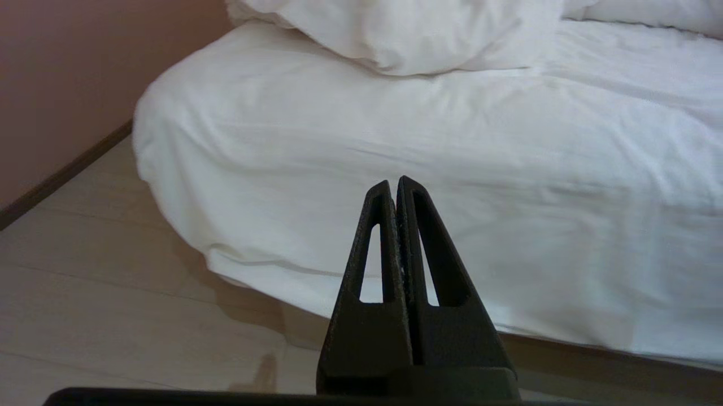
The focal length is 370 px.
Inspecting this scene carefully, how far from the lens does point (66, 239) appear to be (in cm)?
96.8

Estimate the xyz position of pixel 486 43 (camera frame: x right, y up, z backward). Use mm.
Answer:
(161, 212, -467)

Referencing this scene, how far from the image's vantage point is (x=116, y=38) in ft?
4.11

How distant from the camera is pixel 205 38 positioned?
68.20 inches

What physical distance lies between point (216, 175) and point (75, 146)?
3.381 ft

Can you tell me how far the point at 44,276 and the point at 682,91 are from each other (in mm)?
1282

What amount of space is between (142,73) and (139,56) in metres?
0.06

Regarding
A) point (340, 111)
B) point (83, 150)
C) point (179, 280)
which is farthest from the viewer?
point (83, 150)

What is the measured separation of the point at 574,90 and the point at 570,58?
15.6cm

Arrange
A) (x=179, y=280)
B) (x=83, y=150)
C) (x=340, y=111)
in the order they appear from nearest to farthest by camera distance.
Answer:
(x=340, y=111), (x=179, y=280), (x=83, y=150)

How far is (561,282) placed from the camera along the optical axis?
1.452 ft

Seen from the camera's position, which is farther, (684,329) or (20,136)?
(20,136)

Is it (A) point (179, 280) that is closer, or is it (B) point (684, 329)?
(B) point (684, 329)

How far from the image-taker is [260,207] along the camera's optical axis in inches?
18.37

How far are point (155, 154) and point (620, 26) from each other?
89.2 cm

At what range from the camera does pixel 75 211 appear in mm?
1046

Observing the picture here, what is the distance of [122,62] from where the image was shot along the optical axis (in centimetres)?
129.5

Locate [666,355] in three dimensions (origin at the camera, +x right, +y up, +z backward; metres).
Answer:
(0.384, -0.184, -0.458)

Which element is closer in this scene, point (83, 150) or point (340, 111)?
point (340, 111)

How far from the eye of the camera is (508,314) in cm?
48.8

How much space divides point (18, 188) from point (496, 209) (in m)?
1.26

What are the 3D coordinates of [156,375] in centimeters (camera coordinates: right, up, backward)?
(-40.2, -32.8, -72.2)

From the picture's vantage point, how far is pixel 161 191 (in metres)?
0.50
